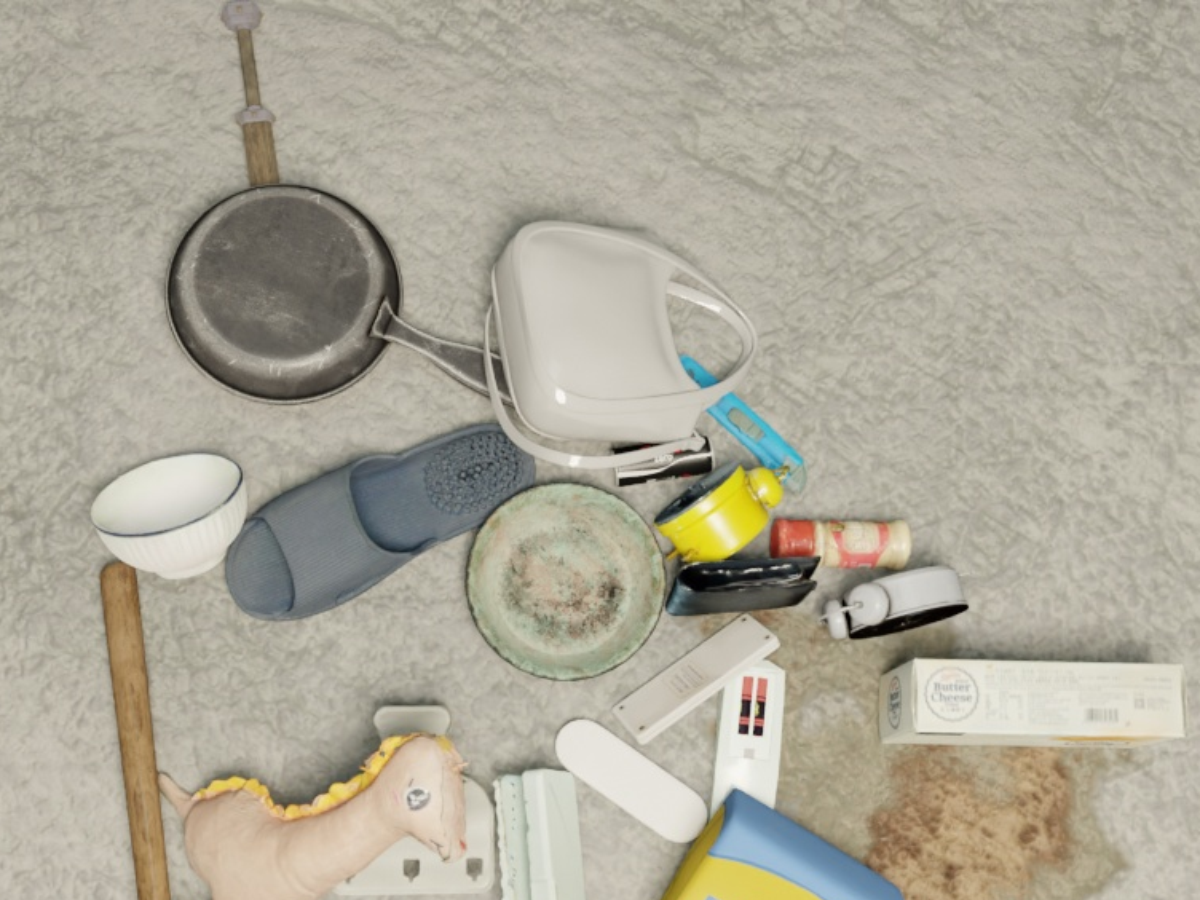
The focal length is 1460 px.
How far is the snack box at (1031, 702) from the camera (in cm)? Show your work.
Opposite edges: (879, 700), (1184, 706)
Actual size across the view ≈ 23.7 cm
Size in the image = √((1184 - 879)² + (706 - 700)²) = 305 px
Depth = focal length · actual size / size in the image = 1460 · 23.7 / 305 = 113.4 cm
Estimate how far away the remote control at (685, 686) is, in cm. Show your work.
Opposite edges: (624, 729), (766, 627)
Actual size across the view ≈ 13.8 cm
Size in the image = √((766 - 624)² + (729 - 627)²) = 175 px
Depth = focal length · actual size / size in the image = 1460 · 13.8 / 175 = 115.1 cm
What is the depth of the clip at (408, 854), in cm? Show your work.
Opposite edges: (415, 704), (415, 896)
Actual size across the view ≈ 14.8 cm
Size in the image = 896 - 704 = 192 px
Depth = focal length · actual size / size in the image = 1460 · 14.8 / 192 = 112.5 cm
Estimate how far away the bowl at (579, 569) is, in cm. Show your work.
Opposite edges: (465, 581), (668, 581)
Actual size across the view ≈ 16.2 cm
Size in the image = 668 - 465 = 203 px
Depth = focal length · actual size / size in the image = 1460 · 16.2 / 203 = 116.5 cm
